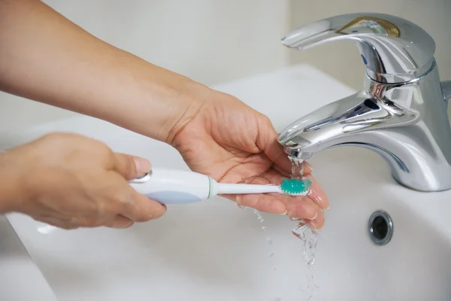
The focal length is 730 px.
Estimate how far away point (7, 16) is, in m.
0.616
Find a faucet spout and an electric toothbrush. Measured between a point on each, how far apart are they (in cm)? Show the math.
Faucet spout: pixel (342, 123), depth ≈ 58.5 cm
Electric toothbrush: pixel (204, 186), depth ≈ 56.2 cm
Gap across the image ≈ 12.1 cm
Depth gap = 58.5 - 56.2 = 2.3 cm
Straight-line distance = √(gap across the image² + depth gap²) = √(12.1² + 2.3²) = 12.3 cm
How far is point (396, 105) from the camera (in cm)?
58.2
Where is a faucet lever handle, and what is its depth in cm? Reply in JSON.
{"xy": [373, 43], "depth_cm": 54.9}
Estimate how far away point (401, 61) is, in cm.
55.5
